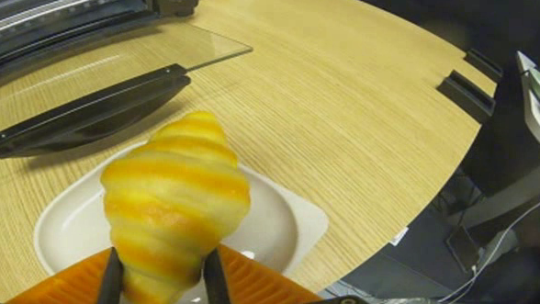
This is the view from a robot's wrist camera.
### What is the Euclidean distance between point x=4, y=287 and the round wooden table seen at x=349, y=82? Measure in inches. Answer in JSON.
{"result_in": 14.2}

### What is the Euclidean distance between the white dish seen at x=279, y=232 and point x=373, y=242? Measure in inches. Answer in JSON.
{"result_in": 2.8}

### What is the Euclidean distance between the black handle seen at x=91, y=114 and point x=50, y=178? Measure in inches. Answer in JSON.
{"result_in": 2.7}

